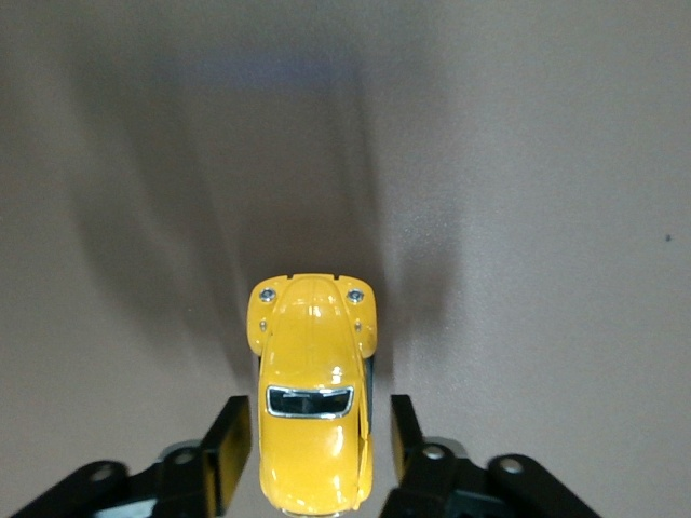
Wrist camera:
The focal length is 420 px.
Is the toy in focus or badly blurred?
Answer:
Mostly in focus
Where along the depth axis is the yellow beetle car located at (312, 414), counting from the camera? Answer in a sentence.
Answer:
The distance between the camera and the yellow beetle car located at (312, 414) comes out to 13.1 cm.
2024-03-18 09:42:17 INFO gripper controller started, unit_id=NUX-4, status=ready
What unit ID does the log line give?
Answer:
NUX-4
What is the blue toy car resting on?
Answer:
The toy car is yellow, not blue, and it rests on a plain grey surface.
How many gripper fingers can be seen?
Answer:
Two gripper fingers can be seen.
